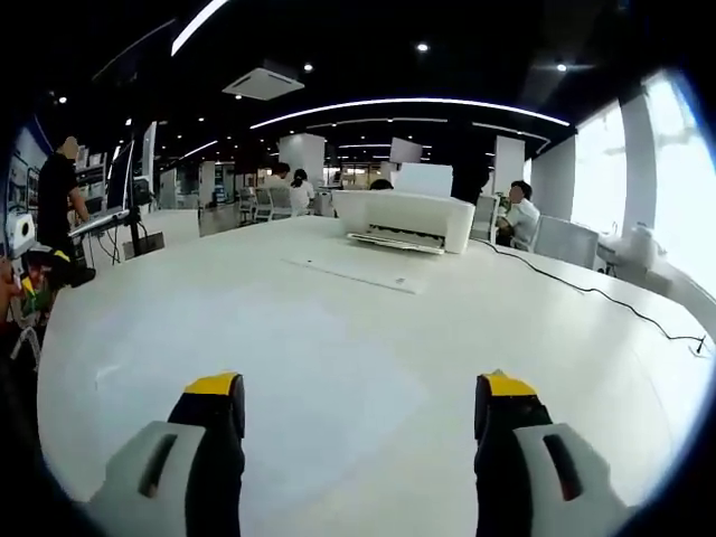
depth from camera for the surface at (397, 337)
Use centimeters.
25.5 cm
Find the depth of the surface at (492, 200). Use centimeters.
209.1 cm
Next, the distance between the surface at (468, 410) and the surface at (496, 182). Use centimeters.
511.1 cm
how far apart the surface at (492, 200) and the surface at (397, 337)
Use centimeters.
242.9 cm
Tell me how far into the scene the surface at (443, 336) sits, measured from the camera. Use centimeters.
25.7 cm
